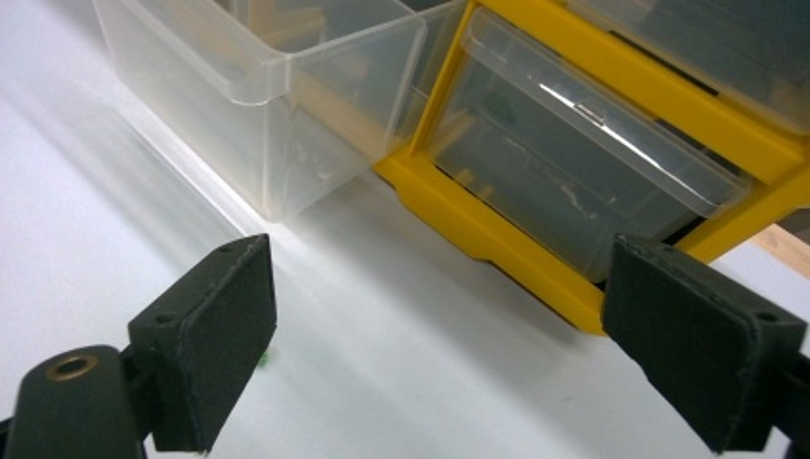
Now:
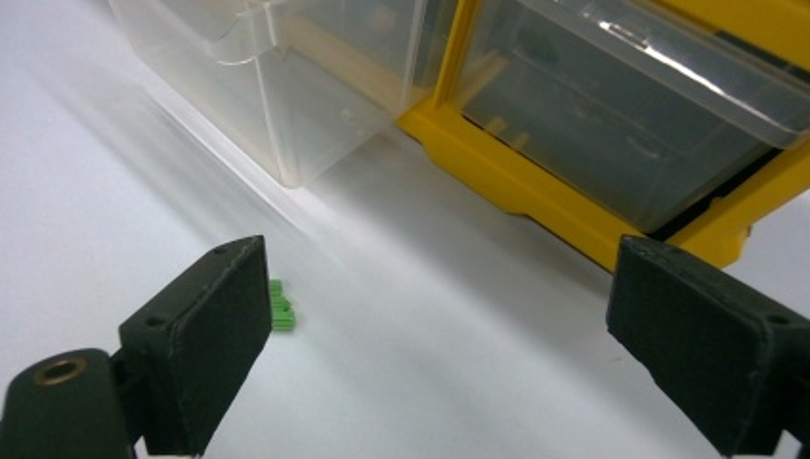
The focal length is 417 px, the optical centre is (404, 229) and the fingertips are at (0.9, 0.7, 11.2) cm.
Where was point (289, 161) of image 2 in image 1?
[276, 197]
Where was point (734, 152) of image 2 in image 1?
[666, 217]
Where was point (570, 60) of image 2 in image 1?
[526, 122]
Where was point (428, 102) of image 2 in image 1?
[404, 150]
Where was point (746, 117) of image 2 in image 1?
[677, 189]
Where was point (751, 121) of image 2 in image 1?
[682, 192]
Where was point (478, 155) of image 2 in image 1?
[448, 203]
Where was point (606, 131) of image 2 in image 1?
[559, 189]
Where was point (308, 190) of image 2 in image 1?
[285, 225]
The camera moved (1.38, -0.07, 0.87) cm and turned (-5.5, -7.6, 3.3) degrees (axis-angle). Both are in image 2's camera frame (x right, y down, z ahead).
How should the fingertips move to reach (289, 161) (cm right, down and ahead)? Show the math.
Same point in image 1: (276, 197)
Lens distortion: small
With the camera's turn undone = (276, 197) rotated by (5.5, 7.6, -3.3) degrees = (331, 164)
Disparity in x = 331 - 289 = 42 px
Pixels from centre = 331 - 404 = -73 px
Depth = (focal length * move right - pixels from centre * move ahead) / disparity = (417 * 1.38 - (-73) * 0.87) / 42 = (575.46 - (-63.51)) / 42 = 638.97 / 42 = 15.2 cm
Right of the camera = (x - centre x) * depth / focal length = (289 - 404) * 15.2 / 417 = -4.2 cm
Down from the camera = (y - centre y) * depth / focal length = (161 - 229) * 15.2 / 417 = -2.5 cm
Offset = (right, down, depth) - fingertips = (-4.2, -2.5, 15.2) - (0.9, 0.7, 11.2) = (-5.1, -3.2, 4.0) cm
If I closed now, would that point be between the fingertips? no
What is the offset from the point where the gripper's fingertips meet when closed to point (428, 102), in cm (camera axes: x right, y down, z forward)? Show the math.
Same point in image 1: (404, 150)
Lens distortion: small
With the camera's turn undone = (404, 150) rotated by (5.5, 7.6, -3.3) degrees = (454, 105)
Disparity in x = 454 - 428 = 26 px
Pixels from centre = 454 - 404 = 50 px
Depth = (focal length * move right - pixels from centre * move ahead) / disparity = (417 * 1.38 - 50 * 0.87) / 26 = (575.46 - 43.5) / 26 = 531.96 / 26 = 20.5 cm
Right of the camera = (x - centre x) * depth / focal length = (428 - 404) * 20.5 / 417 = 1.2 cm
Down from the camera = (y - centre y) * depth / focal length = (102 - 229) * 20.5 / 417 = -6.2 cm
Offset = (right, down, depth) - fingertips = (1.2, -6.2, 20.5) - (0.9, 0.7, 11.2) = (0.3, -6.9, 9.3) cm
If I closed now, would that point be between the fingertips? no
